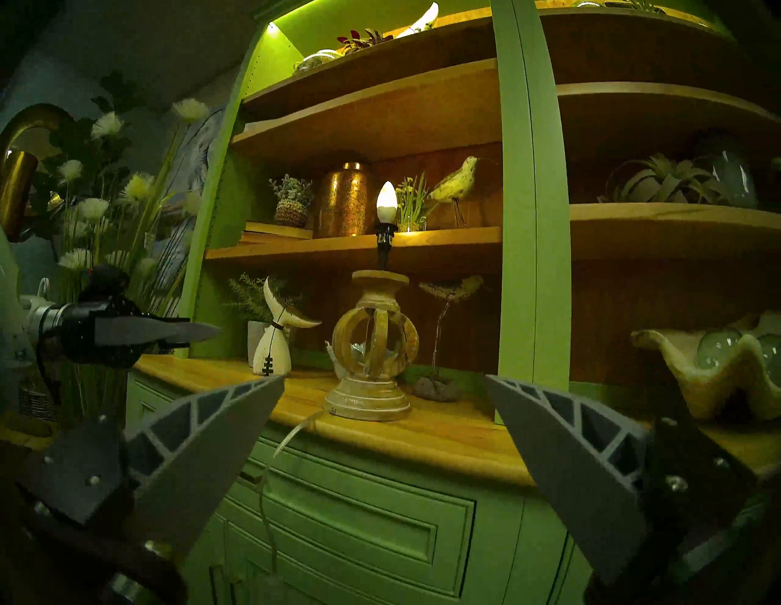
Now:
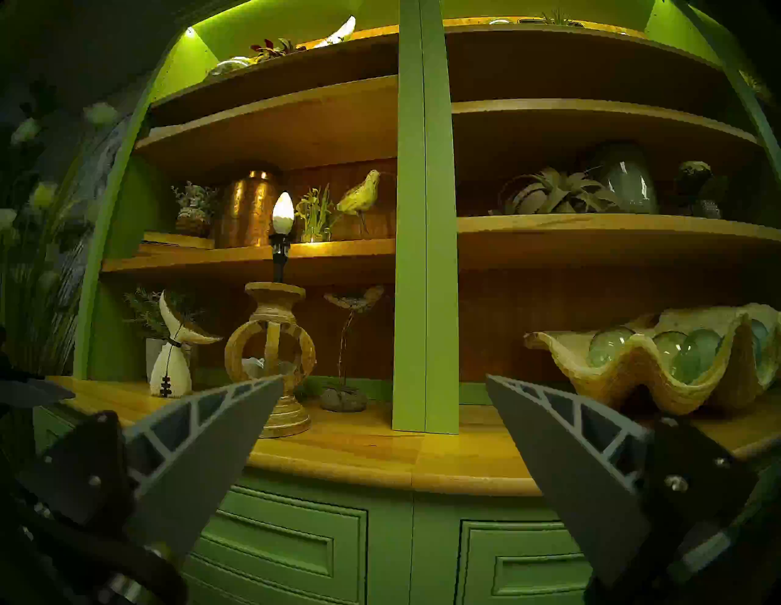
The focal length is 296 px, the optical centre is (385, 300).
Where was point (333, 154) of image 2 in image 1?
[425, 141]
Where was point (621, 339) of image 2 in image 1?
[729, 341]
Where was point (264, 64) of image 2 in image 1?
[353, 55]
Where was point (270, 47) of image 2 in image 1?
[357, 37]
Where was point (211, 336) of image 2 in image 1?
[310, 320]
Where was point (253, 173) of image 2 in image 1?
[347, 165]
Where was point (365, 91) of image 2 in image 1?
[462, 76]
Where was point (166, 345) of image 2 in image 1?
[269, 328]
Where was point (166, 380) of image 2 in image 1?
[269, 360]
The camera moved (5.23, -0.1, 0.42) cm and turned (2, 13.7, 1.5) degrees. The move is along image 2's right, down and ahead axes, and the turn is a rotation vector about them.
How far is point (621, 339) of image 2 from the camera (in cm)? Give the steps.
Same point in image 1: (729, 341)
Lens distortion: too large to triangulate
Depth by eye ≈ 48.2 cm
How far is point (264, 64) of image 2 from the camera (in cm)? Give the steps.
Same point in image 1: (353, 55)
Lens distortion: too large to triangulate
Depth by eye ≈ 68.6 cm
